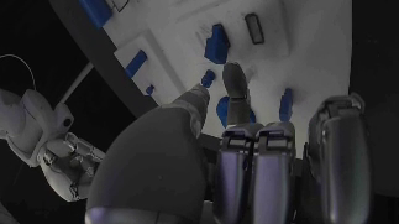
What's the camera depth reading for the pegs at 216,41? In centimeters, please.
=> about 14.3 centimetres
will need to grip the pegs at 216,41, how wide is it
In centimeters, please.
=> about 2.1 centimetres
